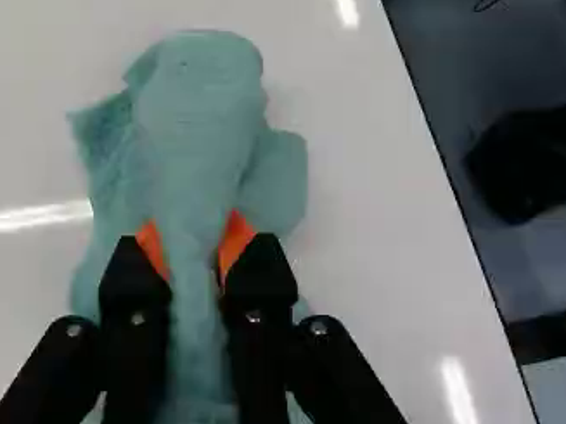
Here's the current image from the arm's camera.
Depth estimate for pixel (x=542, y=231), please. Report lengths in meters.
about 1.208 m
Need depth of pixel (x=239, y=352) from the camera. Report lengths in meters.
about 0.124 m
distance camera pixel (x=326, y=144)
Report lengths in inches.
about 11.5 in
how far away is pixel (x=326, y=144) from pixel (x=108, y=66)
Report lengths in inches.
about 6.4 in
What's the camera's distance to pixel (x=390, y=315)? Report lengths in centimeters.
about 28.3 cm
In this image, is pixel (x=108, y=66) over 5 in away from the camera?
yes
